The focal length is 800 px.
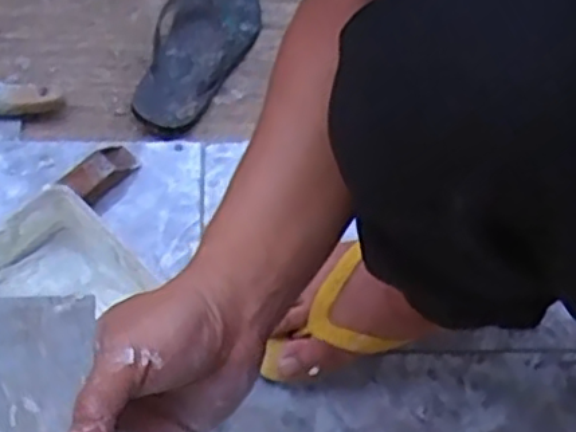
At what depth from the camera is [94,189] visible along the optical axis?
27.25 inches

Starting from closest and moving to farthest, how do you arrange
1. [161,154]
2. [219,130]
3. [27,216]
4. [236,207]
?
[236,207] < [27,216] < [161,154] < [219,130]

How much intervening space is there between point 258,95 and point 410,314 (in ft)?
1.022

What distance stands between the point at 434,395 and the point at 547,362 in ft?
0.328

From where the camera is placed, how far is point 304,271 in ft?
1.449

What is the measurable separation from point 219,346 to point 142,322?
0.041 metres

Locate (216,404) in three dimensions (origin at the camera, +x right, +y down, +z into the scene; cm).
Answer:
(-3.7, 9.8, 41.4)

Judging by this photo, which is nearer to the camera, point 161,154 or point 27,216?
point 27,216

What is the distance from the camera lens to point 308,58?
1.518 ft

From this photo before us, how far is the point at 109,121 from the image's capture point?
80.5 centimetres

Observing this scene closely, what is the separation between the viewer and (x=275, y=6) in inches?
34.62

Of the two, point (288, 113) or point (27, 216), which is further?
point (27, 216)

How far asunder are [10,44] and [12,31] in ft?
0.071

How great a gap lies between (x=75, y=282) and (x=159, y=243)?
80mm

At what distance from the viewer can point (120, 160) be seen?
2.345 ft

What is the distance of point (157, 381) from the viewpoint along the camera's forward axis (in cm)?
38.5

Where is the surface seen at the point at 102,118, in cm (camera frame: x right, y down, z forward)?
(-18.9, -9.9, 80.6)

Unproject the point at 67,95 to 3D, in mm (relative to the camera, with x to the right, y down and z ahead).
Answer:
(-224, -122, 806)

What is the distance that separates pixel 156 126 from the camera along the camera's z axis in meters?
0.792

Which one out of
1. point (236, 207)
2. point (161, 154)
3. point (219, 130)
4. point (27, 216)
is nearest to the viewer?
point (236, 207)

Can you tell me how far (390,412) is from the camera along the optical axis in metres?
0.661

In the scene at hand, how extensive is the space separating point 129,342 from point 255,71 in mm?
512
